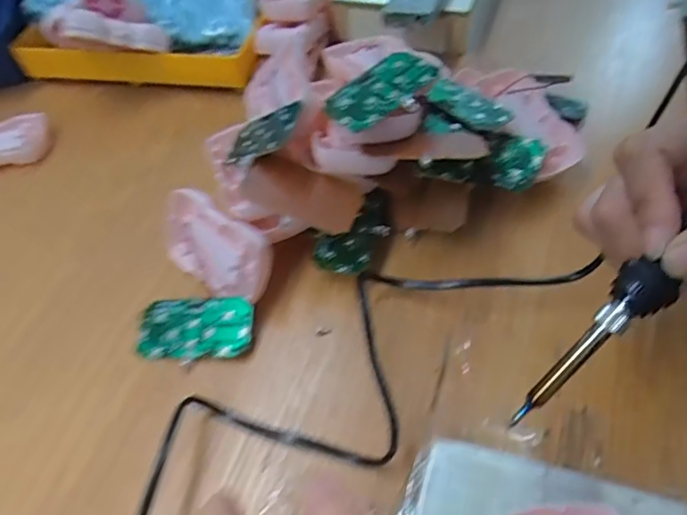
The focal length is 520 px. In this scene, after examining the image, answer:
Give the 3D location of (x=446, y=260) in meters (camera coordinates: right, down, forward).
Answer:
(0.073, 0.002, 0.369)

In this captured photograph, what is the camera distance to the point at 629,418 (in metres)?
0.277

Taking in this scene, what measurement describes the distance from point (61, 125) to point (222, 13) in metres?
0.181

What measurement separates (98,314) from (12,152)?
7.91 inches

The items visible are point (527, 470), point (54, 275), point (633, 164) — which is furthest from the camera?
point (54, 275)

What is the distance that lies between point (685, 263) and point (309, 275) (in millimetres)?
207

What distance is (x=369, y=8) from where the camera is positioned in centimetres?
48.1

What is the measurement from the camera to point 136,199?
1.371 ft

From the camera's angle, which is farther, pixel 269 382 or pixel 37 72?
pixel 37 72

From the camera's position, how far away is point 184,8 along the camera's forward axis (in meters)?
0.485

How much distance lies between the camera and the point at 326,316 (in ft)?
1.076

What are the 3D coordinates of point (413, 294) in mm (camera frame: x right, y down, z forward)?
(44, 23, 328)

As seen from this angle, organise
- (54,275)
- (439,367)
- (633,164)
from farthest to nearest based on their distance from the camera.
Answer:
(54,275), (439,367), (633,164)

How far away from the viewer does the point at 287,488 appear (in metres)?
0.269

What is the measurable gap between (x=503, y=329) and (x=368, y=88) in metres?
0.166

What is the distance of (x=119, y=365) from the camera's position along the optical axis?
32.6cm

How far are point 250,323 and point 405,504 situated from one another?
0.444ft

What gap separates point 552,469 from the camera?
259 mm

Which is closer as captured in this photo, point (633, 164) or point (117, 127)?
point (633, 164)

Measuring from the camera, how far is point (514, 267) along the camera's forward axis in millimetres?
396

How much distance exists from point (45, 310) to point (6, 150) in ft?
0.588

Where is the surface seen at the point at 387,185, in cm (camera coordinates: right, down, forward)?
(2.9, -4.7, 33.9)

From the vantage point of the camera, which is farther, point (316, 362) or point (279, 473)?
point (316, 362)
